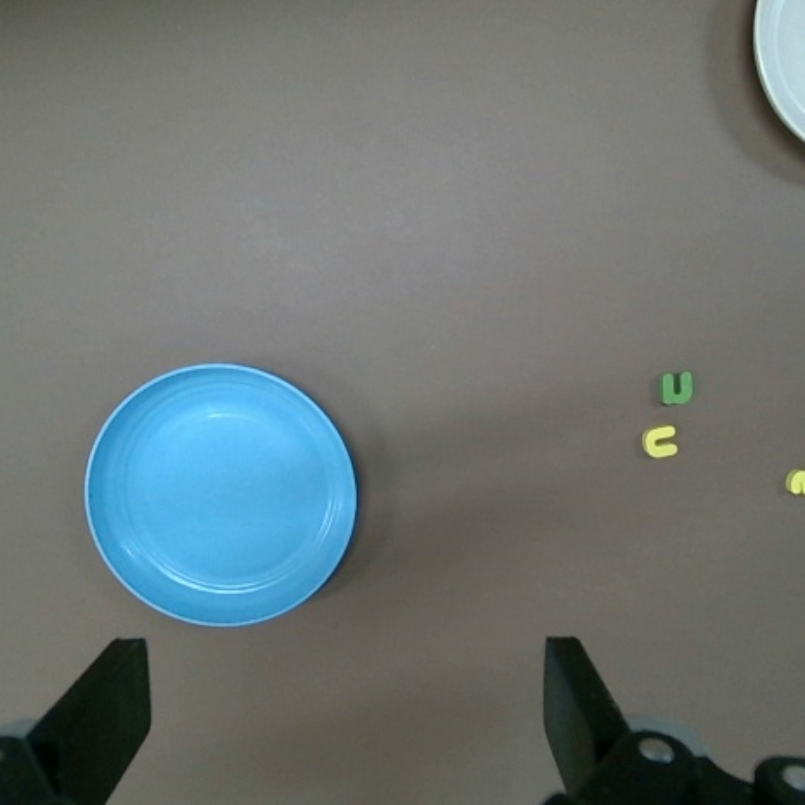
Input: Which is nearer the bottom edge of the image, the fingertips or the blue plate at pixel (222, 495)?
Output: the fingertips
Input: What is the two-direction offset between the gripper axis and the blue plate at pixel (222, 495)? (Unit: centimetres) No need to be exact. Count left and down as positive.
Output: (12, 4)
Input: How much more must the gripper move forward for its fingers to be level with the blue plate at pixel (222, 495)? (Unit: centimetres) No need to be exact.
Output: 34
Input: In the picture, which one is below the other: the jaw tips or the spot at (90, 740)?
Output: the spot at (90, 740)
